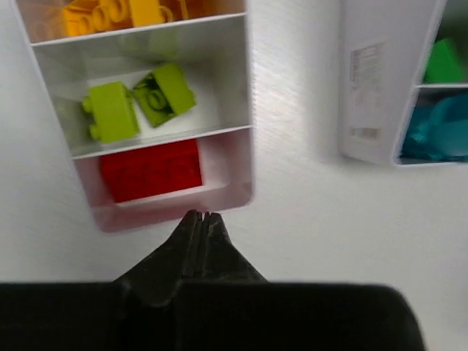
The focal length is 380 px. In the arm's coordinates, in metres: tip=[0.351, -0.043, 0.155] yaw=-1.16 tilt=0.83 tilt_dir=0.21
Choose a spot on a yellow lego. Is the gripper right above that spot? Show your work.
Yellow lego: at (123, 1)
Spot straight below the gripper: (180, 192)
Error right in the image ≈ -0.032 m
Error up in the image ≈ 0.104 m
Image right, in the arm's axes = (cos(yaw), sin(yaw)) = (cos(-1.16), sin(-1.16)) = (0.399, -0.917)
Image up, in the arm's axes = (-sin(yaw), cos(yaw)) = (0.917, 0.399)
Move = error right · image right + error up · image up = -0.032 · (0.399, -0.917) + 0.104 · (0.917, 0.399) = (0.083, 0.071) m
Target = tip + move = (0.351, -0.043) + (0.083, 0.071) = (0.434, 0.028) m
Distance to move = √(0.083² + 0.071²) = 0.109 m
Lined up (within 0.02 m)? 0.109 ≥ 0.02, so no
